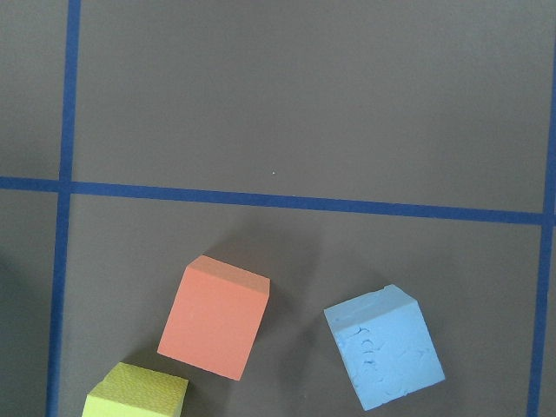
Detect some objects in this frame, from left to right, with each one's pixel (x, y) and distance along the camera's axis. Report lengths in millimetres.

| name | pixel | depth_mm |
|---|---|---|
| yellow foam cube | [128, 390] | 295 |
| orange foam cube | [213, 323] | 273 |
| blue foam cube | [382, 338] | 278 |

